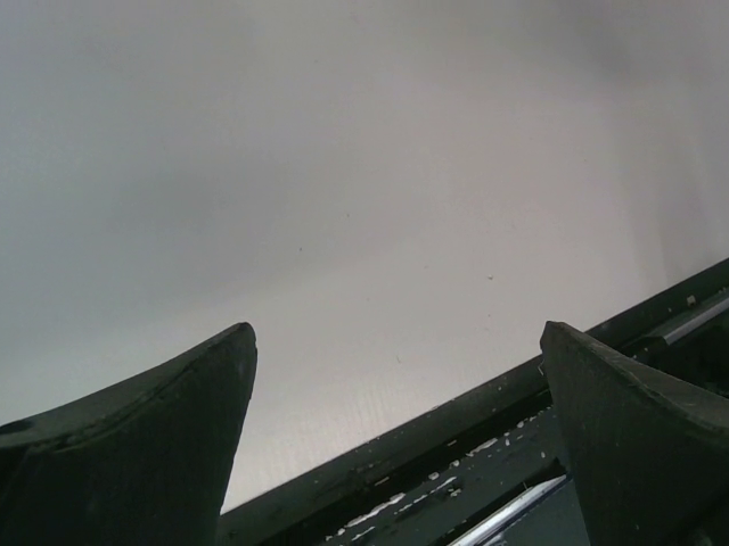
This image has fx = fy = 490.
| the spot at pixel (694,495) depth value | 69 millimeters |
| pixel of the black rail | (455,437) |
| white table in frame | yep |
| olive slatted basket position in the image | can't see any olive slatted basket |
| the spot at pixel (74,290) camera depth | 236 millimeters |
